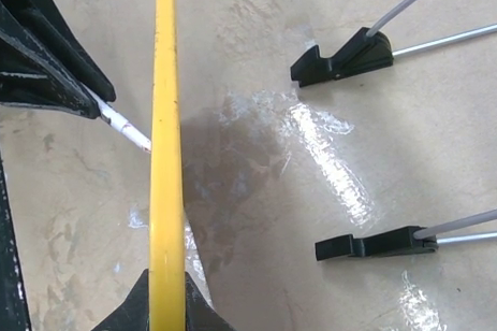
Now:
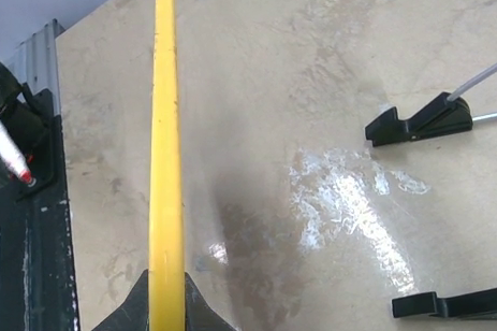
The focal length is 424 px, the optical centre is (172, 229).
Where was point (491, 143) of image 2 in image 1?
[410, 78]
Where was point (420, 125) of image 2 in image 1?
[342, 62]
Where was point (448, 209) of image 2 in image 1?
[369, 148]
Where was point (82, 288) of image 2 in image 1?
[23, 252]
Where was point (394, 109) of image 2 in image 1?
[316, 47]
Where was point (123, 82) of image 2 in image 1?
hidden
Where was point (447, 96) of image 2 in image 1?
[366, 31]
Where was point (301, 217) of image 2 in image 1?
[231, 165]
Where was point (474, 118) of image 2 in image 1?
[395, 53]
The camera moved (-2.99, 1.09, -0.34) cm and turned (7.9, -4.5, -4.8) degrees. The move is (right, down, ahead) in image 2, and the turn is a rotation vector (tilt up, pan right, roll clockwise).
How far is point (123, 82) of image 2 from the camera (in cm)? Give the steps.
In image 1: hidden, so can't triangulate
Depth by eye: about 57.7 cm
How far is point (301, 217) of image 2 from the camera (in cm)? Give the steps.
In image 1: (231, 165)
Lens distortion: small
Without the rotation = (231, 165) rotated by (-7.9, 4.5, 4.8) degrees = (267, 230)
Shift in x = 267 - 301 = -34 px
Pixels from centre = 267 - 172 = 95 px
Depth = (focal length * move right - pixels from centre * move ahead) / shift = (424 * (-2.99) - 95 * (-0.34)) / (-34) = (-1267.76 - (-32.3)) / (-34) = -1235.46 / (-34) = 36.3 cm
